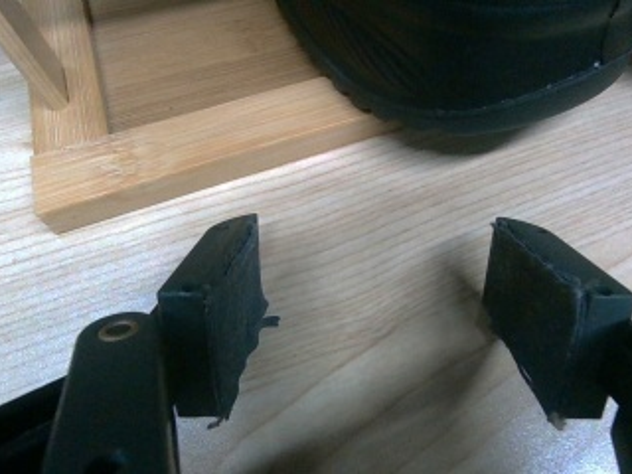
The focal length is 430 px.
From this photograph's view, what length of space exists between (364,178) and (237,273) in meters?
0.06

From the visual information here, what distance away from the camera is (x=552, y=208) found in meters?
0.12

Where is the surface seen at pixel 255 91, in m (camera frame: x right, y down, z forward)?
(-0.019, -0.046, 0.136)

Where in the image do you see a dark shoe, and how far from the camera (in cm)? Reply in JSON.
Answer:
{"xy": [471, 60], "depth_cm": 9.2}

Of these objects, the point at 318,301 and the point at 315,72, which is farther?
the point at 315,72

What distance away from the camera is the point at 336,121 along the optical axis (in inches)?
4.81

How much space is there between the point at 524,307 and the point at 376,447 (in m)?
0.04

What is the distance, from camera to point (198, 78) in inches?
5.46

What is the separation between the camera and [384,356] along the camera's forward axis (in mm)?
99

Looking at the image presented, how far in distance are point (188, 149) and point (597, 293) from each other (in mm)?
100

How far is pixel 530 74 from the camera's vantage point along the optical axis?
9.3cm

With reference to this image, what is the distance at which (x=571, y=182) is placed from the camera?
0.12 meters

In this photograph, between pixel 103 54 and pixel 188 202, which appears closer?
pixel 188 202

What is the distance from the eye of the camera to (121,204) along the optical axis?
4.59 inches

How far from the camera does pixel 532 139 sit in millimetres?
130

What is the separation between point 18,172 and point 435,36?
121mm

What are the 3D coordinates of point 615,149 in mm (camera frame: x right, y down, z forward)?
(92, -27, 127)
